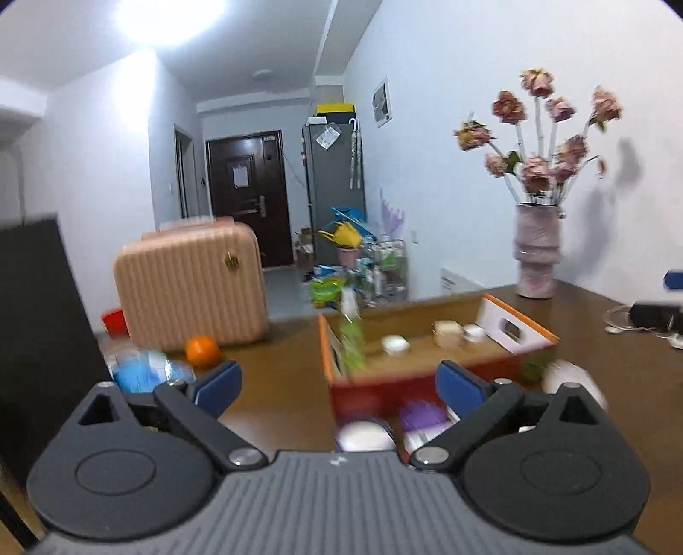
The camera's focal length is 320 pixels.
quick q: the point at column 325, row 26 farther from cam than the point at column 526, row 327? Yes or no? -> yes
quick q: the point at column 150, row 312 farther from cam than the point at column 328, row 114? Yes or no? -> no
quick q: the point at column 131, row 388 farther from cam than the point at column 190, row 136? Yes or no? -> no
